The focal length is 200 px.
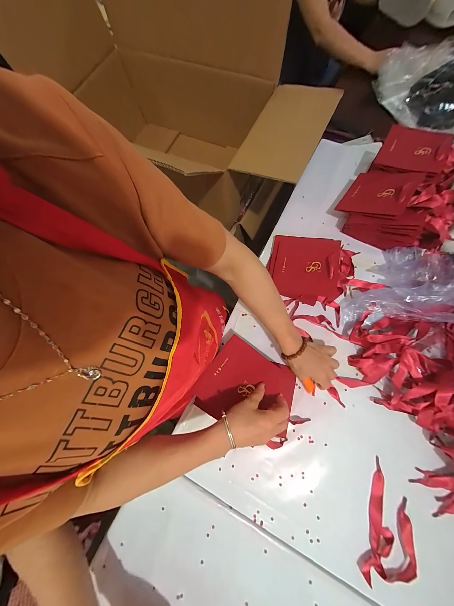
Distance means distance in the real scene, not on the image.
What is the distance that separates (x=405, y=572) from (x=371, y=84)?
54.35 inches

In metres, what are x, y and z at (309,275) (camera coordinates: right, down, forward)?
(0.189, -0.064, 0.467)

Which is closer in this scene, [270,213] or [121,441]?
[121,441]

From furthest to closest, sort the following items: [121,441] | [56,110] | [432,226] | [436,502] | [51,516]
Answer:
[432,226], [436,502], [51,516], [121,441], [56,110]

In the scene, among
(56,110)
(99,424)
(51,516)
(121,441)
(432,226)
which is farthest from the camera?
(432,226)

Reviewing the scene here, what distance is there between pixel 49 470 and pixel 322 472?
445 millimetres

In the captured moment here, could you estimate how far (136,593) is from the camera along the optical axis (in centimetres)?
35.5

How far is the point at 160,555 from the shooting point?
366 mm

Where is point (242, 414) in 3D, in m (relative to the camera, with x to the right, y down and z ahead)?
(0.024, 0.175, 0.318)

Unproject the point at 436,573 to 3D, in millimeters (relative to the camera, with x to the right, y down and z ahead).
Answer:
(359, 463, 349)

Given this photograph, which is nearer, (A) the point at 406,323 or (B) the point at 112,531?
(B) the point at 112,531

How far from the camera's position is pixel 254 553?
1.189ft

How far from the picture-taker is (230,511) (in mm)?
383

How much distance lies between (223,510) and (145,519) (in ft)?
0.49

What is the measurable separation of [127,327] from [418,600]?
0.64m

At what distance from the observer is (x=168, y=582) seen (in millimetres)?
355

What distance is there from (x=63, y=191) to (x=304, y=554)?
2.014 ft

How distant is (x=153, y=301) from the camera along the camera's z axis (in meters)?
0.19

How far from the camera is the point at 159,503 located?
0.39 m

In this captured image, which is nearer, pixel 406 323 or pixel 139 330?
pixel 139 330

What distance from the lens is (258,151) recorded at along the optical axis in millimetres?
743

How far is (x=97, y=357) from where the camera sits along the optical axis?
0.535ft

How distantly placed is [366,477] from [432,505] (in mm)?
117
